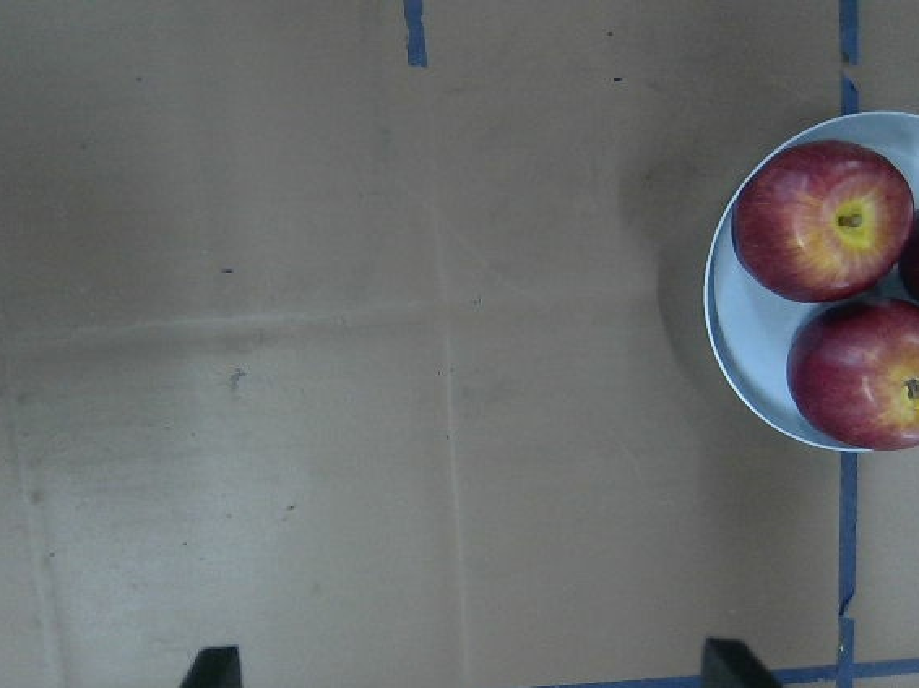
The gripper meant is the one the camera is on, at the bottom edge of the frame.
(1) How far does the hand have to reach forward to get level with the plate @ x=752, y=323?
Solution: 271 millimetres
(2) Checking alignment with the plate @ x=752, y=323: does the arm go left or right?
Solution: Right
